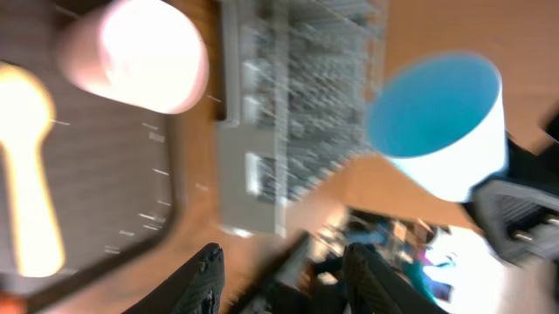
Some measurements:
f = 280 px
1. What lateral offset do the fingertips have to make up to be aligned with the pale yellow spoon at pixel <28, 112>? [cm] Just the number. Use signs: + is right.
-18.2
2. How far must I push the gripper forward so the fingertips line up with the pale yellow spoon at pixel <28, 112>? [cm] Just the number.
12.4
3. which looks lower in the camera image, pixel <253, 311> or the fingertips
pixel <253, 311>
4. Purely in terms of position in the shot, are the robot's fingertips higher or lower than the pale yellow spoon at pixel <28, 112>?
lower
